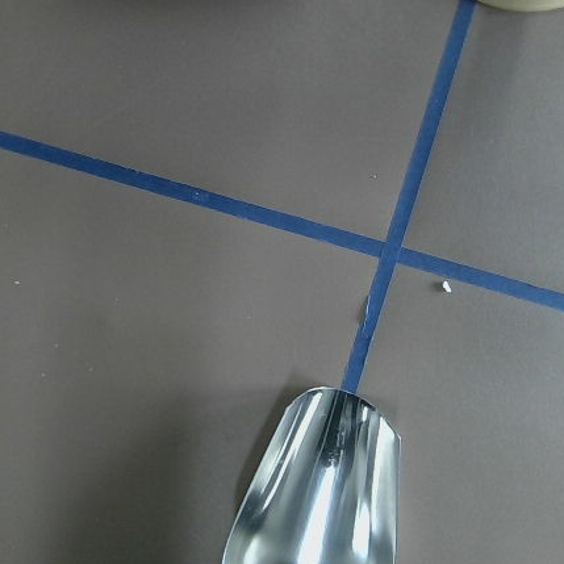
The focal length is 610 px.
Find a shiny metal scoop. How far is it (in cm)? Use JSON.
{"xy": [312, 537], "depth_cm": 35.2}
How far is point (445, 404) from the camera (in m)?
0.373
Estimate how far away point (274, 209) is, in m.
0.369
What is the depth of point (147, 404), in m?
0.375
